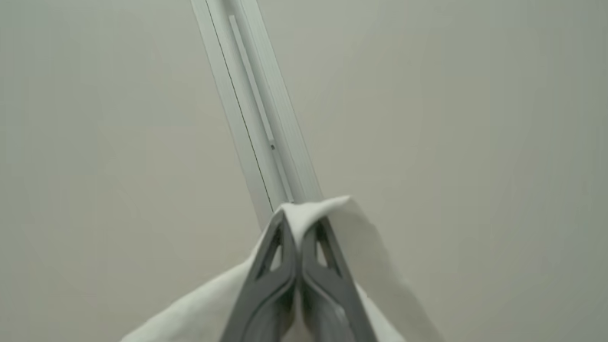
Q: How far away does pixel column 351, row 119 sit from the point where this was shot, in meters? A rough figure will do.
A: Pixel column 351, row 119 sits about 0.43 metres away.
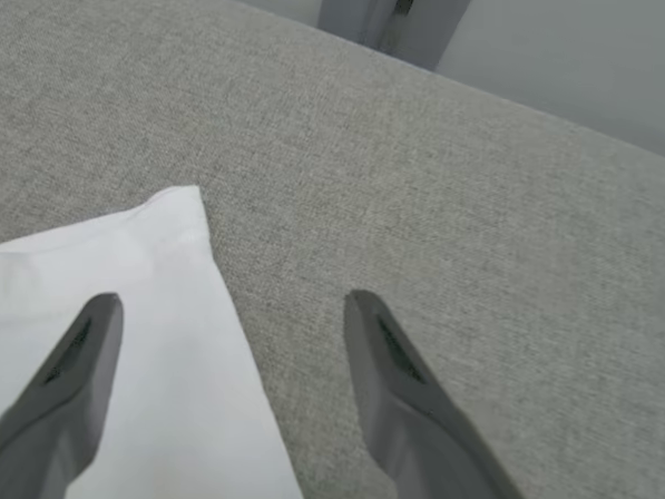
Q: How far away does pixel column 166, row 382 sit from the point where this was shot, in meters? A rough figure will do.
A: Pixel column 166, row 382 sits about 0.12 metres away.
